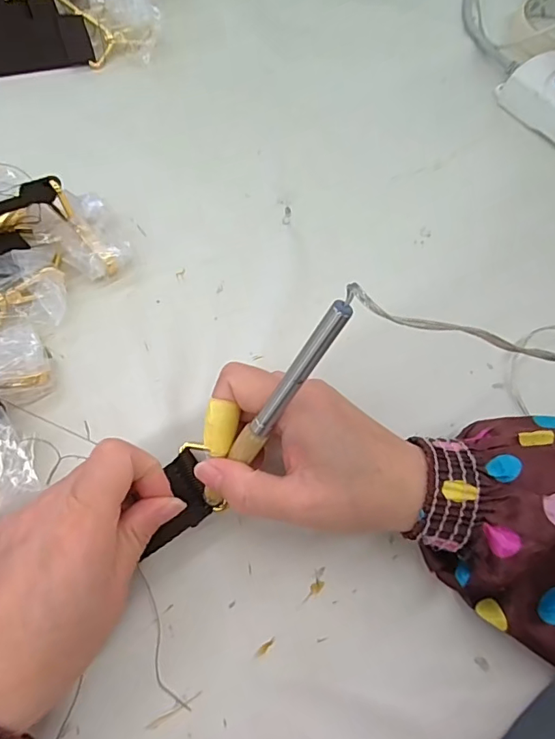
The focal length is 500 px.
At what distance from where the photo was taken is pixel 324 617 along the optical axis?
0.831 feet

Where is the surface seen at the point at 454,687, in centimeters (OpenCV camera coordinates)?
(8.7, 15.7, 24.5)

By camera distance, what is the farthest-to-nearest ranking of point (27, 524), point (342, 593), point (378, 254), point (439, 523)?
point (378, 254) > point (342, 593) > point (439, 523) > point (27, 524)

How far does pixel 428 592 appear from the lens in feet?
0.863

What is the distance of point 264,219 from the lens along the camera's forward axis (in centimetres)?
36.7

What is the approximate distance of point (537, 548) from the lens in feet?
0.710

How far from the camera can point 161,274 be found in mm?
334

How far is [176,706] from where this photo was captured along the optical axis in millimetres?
230

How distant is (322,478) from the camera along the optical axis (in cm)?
22.3

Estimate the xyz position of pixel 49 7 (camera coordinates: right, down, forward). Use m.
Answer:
(-0.183, -0.290, 0.398)

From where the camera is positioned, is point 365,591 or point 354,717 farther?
point 365,591

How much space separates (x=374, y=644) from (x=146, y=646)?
4.41 inches

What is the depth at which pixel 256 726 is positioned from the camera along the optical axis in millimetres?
229

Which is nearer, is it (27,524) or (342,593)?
(27,524)

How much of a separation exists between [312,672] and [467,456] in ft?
0.424

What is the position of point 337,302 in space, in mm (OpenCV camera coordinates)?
(23, -26, 191)

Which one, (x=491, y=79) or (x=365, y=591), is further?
(x=491, y=79)

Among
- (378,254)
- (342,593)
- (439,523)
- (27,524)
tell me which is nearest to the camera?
(27,524)

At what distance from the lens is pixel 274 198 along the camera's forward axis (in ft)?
1.229

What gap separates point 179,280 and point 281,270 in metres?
0.070

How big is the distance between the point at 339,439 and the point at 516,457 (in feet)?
0.292

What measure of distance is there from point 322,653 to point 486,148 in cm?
40.7

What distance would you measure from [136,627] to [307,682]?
0.285 ft
